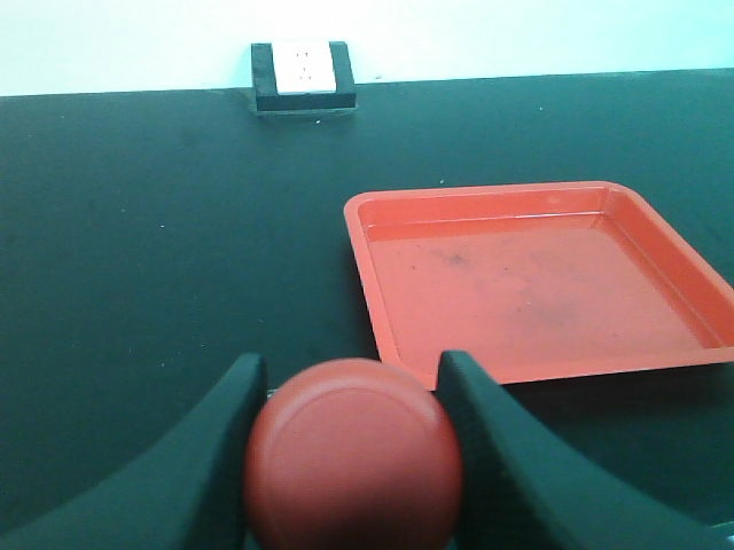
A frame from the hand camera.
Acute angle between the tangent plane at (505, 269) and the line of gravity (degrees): 89°
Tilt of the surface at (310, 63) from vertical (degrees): 59°
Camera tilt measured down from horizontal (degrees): 41°
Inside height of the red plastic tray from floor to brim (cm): 3.0 centimetres
